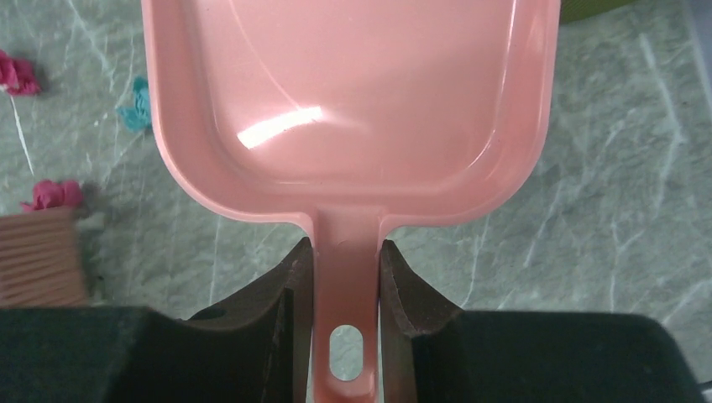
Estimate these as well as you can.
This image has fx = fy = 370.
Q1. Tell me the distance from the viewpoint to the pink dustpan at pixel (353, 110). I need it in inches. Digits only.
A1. 5.6

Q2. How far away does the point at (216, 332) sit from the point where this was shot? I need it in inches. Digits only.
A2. 1.8

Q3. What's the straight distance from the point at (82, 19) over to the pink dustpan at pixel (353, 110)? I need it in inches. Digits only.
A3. 13.2

